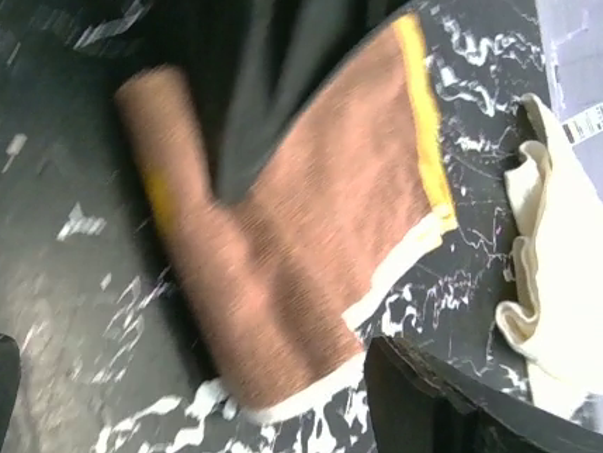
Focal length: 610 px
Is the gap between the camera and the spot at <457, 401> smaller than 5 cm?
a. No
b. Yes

a

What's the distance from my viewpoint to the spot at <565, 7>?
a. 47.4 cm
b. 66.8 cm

b

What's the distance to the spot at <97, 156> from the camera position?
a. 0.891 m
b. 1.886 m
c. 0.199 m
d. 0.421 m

c

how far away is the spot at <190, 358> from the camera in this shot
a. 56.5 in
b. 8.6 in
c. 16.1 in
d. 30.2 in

b

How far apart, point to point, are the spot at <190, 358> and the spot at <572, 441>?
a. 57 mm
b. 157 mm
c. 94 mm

b

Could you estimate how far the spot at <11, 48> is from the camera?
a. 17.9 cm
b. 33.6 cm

a

